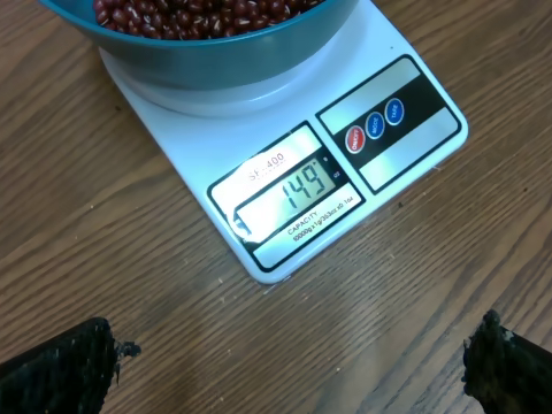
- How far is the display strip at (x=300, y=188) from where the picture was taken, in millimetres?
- 203 millimetres
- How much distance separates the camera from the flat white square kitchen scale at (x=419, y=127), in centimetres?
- 20.8 centimetres
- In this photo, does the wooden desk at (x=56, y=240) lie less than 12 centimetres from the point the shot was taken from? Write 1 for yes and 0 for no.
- 0
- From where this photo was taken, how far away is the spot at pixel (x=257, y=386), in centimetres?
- 19.9 centimetres
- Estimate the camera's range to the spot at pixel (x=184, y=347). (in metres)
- 0.205 metres
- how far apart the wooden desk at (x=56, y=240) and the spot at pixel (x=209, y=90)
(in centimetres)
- 12.6 centimetres
